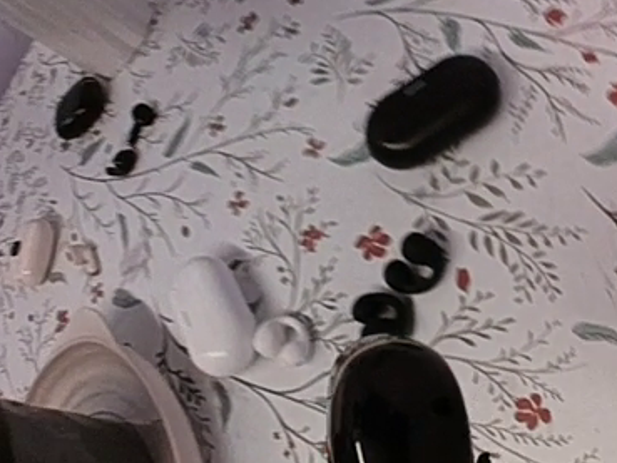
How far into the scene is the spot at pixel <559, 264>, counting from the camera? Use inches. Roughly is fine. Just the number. 8
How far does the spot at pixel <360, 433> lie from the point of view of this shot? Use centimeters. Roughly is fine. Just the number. 8
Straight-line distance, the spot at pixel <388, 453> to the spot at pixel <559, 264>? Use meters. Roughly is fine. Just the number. 0.16
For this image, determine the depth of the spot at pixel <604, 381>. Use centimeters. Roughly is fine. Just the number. 18
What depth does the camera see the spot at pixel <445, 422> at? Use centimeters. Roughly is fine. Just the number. 8
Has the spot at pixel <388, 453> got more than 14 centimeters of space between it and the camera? no
